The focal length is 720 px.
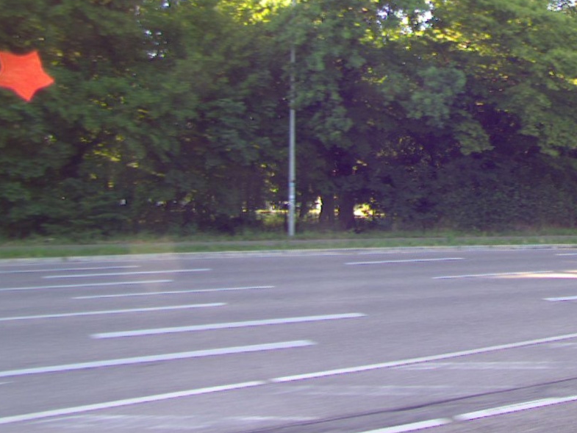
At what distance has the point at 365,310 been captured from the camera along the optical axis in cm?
877

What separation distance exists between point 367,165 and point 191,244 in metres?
9.91

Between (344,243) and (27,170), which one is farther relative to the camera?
(27,170)

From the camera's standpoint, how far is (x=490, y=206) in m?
25.9

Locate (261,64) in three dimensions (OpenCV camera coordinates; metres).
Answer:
(-0.80, -4.68, 23.41)

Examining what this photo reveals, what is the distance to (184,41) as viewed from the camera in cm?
2260

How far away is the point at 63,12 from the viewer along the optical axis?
2088 centimetres

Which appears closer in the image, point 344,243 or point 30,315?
point 30,315

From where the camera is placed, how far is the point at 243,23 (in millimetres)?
23410

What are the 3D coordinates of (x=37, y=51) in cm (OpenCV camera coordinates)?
(-745, -483, 2315)

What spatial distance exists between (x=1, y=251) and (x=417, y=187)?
13.7 meters

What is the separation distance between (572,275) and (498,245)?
660cm

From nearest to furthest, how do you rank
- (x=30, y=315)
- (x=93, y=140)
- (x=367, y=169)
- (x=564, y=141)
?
(x=30, y=315) < (x=93, y=140) < (x=367, y=169) < (x=564, y=141)

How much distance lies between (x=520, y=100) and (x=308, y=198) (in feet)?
33.6

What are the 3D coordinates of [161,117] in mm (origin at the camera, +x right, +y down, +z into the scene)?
(-3614, -2768, 21752)

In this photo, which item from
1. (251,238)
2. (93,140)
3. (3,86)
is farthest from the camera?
(93,140)

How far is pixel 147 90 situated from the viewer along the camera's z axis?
72.8 feet

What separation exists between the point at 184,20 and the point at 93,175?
5374 mm

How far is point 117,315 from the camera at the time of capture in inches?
343

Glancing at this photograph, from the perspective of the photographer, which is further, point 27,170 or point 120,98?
point 27,170

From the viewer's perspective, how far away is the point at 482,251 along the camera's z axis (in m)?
17.1

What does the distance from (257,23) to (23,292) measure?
14.5 meters

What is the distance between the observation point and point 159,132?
2194cm
